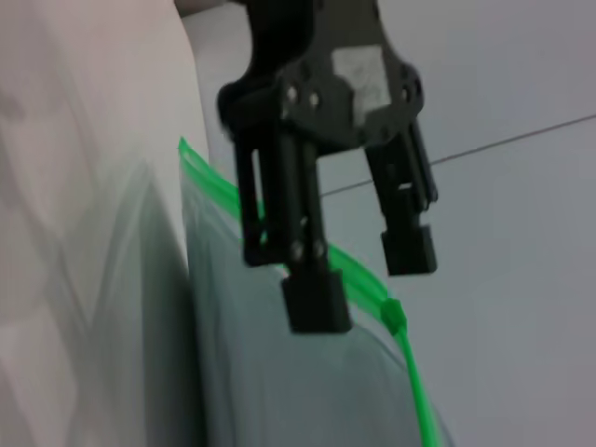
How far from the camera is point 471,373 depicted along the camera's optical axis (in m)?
0.47

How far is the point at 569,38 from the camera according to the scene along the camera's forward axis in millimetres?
618

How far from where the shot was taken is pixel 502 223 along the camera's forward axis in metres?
0.52

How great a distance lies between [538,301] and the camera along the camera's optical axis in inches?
19.11

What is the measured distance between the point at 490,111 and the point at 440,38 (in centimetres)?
11.7

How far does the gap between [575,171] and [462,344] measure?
20.5cm

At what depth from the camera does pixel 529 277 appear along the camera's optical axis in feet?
1.62

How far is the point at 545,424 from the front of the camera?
45.0 cm

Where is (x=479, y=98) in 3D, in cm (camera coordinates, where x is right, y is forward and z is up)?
(18.3, 59.5, 13.3)

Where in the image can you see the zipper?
[220, 186]

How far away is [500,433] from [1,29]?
0.43 meters

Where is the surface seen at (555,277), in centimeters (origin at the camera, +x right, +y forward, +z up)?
(21.7, 49.3, -4.6)

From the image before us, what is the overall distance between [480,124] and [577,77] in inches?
4.53

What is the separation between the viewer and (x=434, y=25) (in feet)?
2.15

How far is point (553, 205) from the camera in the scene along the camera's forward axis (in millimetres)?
527
